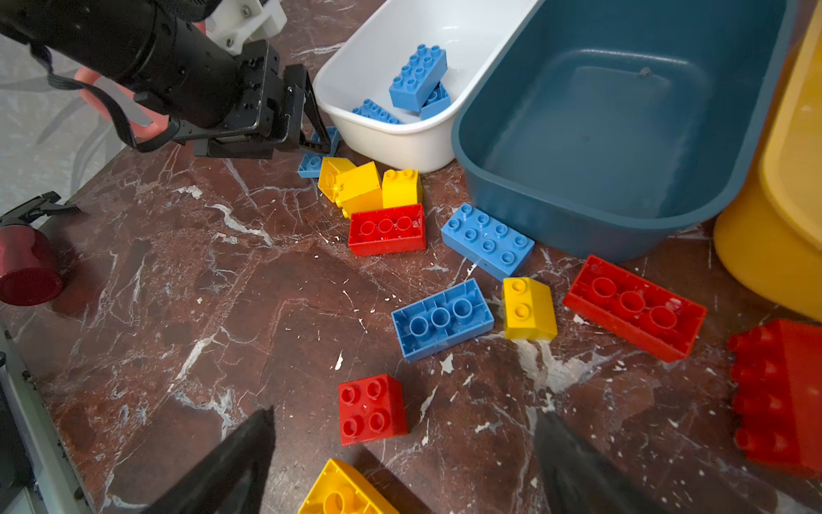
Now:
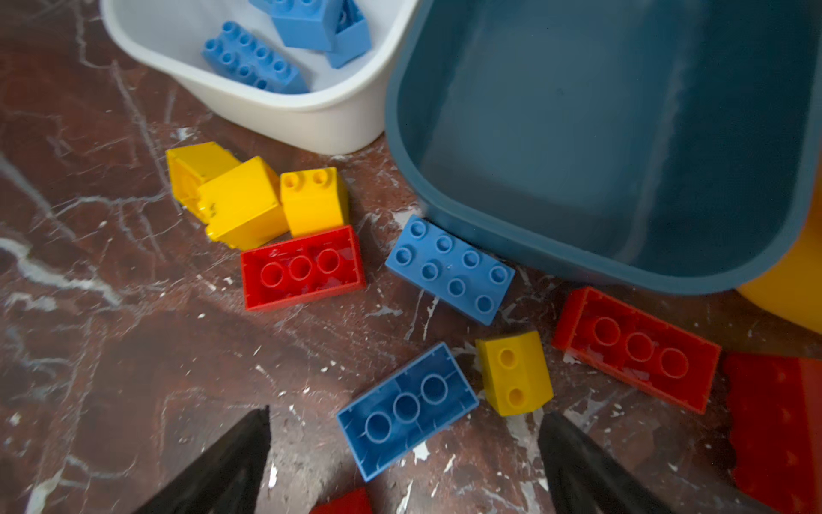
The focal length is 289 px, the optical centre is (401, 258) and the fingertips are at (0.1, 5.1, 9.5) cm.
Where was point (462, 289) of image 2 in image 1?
[492, 247]
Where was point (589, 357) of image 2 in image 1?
[586, 301]
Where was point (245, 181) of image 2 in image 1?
[363, 173]
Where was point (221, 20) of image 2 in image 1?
[365, 98]
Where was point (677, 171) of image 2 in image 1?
[680, 188]
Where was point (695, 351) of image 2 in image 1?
[682, 309]
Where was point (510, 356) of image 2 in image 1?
[519, 284]
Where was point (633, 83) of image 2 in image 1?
[649, 135]
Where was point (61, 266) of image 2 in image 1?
[245, 221]
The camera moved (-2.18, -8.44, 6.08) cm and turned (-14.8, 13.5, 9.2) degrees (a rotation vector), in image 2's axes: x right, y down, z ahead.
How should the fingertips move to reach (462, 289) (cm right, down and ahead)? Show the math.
Match in image 1: (492, 247)
Lens distortion: small
Corrected for the turn = (492, 247) rotated by (14.8, -13.5, -9.2) degrees = (415, 163)
Shift in y = 163 - 289 = -126 px
Pixels from centre = 163 - 258 = -95 px
Depth = (focal length · move down - pixels from centre · move ahead) / shift = (289 · (-8.44) - (-95) · 6.08) / (-126) = (-2439.16 - (-577.6)) / (-126) = -1861.56 / (-126) = 14.8 cm
Right of the camera = (x - centre x) · depth / focal length = (462 - 401) · 14.8 / 289 = 3.1 cm
Down from the camera = (y - centre y) · depth / focal length = (289 - 258) · 14.8 / 289 = 1.6 cm
Offset = (right, down, depth) - fingertips = (3.1, 1.6, 14.8) - (0.1, 5.1, 9.5) = (3.0, -3.5, 5.3) cm
Between the fingers? no
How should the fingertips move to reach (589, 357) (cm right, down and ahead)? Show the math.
Match in image 1: (586, 301)
Lens distortion: small
Corrected for the turn = (586, 301) rotated by (14.8, -13.5, -9.2) degrees = (500, 203)
Shift in y = 203 - 357 = -154 px
Pixels from centre = 203 - 258 = -55 px
Depth = (focal length · move down - pixels from centre · move ahead) / shift = (289 · (-8.44) - (-55) · 6.08) / (-154) = (-2439.16 - (-334.4)) / (-154) = -2104.76 / (-154) = 13.7 cm
Right of the camera ≈ 8.9 cm
Down from the camera ≈ 4.4 cm
Offset = (right, down, depth) - fingertips = (8.9, 4.4, 13.7) - (0.1, 5.1, 9.5) = (8.8, -0.7, 4.2) cm
Between the fingers? no
